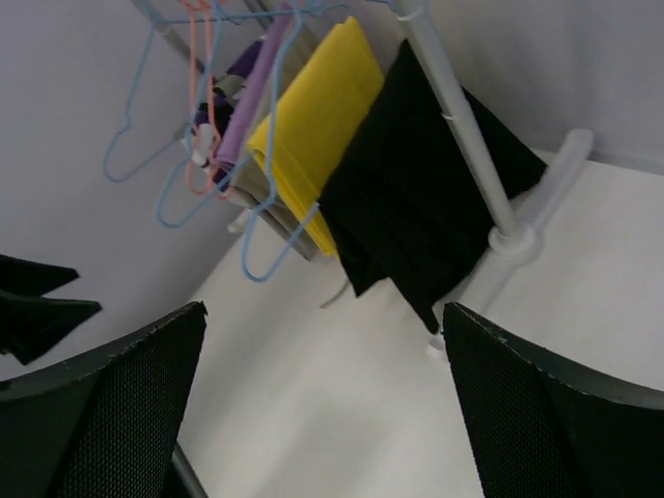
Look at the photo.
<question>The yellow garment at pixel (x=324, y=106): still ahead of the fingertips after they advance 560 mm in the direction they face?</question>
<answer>Nope.</answer>
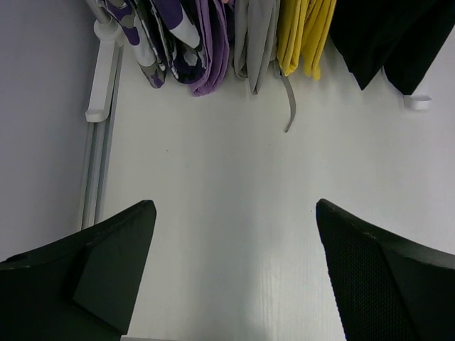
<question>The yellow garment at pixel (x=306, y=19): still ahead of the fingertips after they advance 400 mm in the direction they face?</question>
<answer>Nope.</answer>
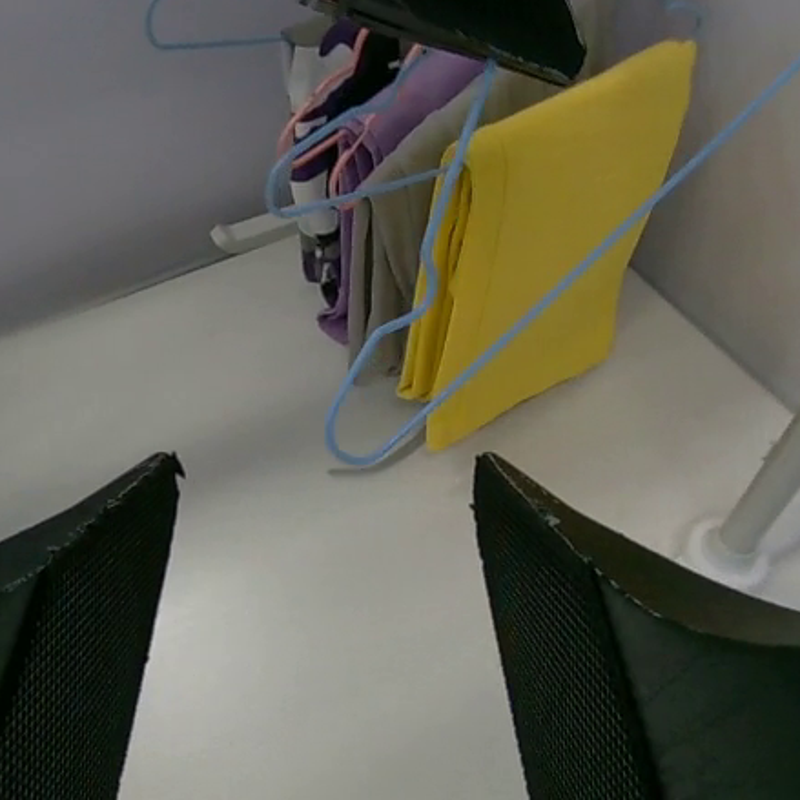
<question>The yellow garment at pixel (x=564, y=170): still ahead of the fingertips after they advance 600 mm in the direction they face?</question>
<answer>Nope.</answer>
